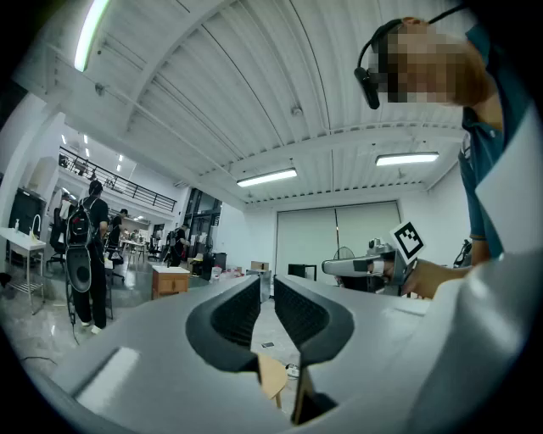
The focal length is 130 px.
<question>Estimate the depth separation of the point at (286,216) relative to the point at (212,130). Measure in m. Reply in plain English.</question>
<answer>Looks like 2.43 m.</answer>
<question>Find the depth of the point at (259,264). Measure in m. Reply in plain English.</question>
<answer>It's about 3.66 m away.</answer>
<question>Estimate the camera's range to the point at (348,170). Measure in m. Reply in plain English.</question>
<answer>2.41 m from the camera.</answer>
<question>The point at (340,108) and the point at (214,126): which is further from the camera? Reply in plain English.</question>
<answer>That's the point at (214,126).</answer>
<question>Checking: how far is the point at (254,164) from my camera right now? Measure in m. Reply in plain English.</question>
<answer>It's 2.20 m away.</answer>
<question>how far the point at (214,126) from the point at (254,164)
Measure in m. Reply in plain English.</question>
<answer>Best guess: 0.91 m.</answer>
